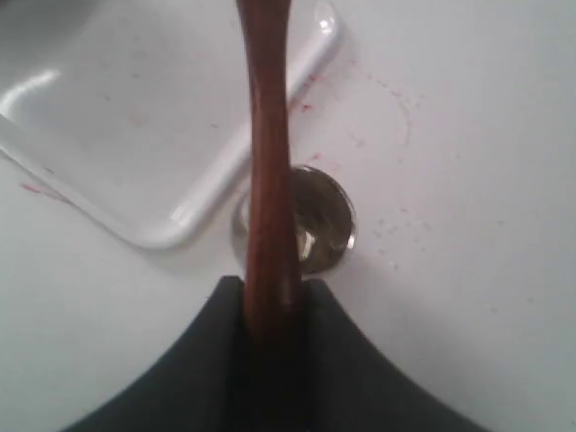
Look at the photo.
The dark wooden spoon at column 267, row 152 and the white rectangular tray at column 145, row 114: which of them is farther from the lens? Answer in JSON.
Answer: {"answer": "white rectangular tray"}
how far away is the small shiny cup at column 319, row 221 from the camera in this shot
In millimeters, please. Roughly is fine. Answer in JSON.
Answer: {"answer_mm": 322}
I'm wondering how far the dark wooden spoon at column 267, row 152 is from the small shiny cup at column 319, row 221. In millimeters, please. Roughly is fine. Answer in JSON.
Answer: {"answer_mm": 222}
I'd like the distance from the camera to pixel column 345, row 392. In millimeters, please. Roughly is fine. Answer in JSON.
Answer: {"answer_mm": 73}
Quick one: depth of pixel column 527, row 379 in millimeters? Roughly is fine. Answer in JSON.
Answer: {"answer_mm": 381}
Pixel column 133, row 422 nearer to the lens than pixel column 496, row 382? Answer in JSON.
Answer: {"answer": true}
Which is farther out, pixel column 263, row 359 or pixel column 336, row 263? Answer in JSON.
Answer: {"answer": "pixel column 336, row 263"}
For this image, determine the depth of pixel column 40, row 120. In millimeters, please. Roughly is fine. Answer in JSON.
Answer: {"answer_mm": 344}
